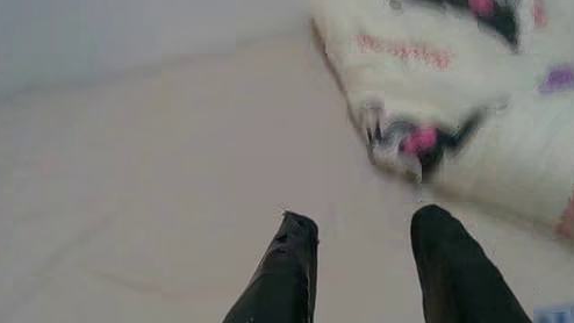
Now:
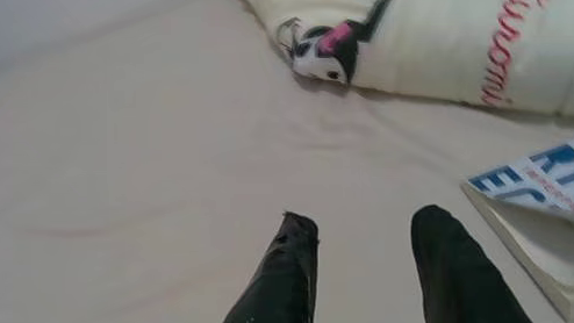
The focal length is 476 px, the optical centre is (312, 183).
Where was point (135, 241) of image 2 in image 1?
[204, 311]
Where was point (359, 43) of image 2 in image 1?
[444, 151]
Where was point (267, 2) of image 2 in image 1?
[353, 76]
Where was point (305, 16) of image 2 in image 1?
[390, 102]
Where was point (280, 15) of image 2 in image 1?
[365, 95]
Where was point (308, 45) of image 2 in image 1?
[392, 139]
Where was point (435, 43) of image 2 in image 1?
[521, 170]
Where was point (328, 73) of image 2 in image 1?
[406, 169]
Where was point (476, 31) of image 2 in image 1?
[565, 169]
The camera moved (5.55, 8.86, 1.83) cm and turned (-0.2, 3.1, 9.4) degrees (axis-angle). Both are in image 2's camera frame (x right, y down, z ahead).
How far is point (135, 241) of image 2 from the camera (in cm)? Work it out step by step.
Same point in image 1: (204, 311)
Lens distortion: small
With the camera's turn undone = (204, 311) rotated by (0.2, -3.1, -9.4) degrees = (199, 329)
Shift in y = 329 − 241 = 88 px
Pixels from centre = 329 − 183 = 146 px
Depth = (focal length × move down − pixels from centre × move ahead) / shift = (476 × 8.86 − 146 × 1.83) / 88 = (4217.36 − 267.18) / 88 = 3950.18 / 88 = 44.9 cm
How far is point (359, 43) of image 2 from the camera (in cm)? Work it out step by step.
Same point in image 1: (444, 151)
Lens distortion: small
With the camera's turn undone = (444, 151) rotated by (0.2, -3.1, -9.4) degrees = (410, 131)
Shift in y = 131 − 43 = 88 px
Pixels from centre = 131 − 183 = -52 px
Depth = (focal length × move down − pixels from centre × move ahead) / shift = (476 × 8.86 − (-52) × 1.83) / 88 = (4217.36 − (-95.16)) / 88 = 4312.52 / 88 = 49.0 cm
